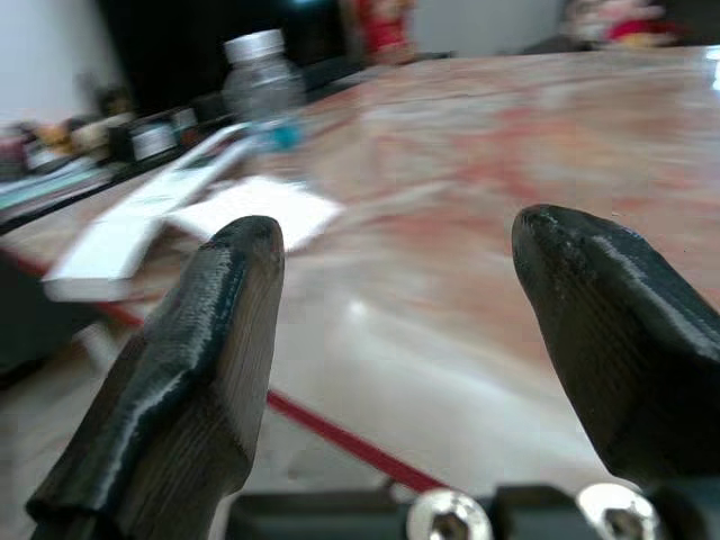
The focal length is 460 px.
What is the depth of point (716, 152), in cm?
37.8
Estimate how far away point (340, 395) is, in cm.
21.3
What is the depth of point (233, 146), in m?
0.47
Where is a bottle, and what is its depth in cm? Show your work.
Pixel: (263, 92)
Edge pixels: (262, 32), (266, 173)
Size in the image = sqrt((266 - 262)^2 + (173 - 32)^2) = 141 px
Physical size: about 11.4 cm
Depth = focal length * physical size / size in the image = 460 * 11.4 / 141 = 37.2 cm
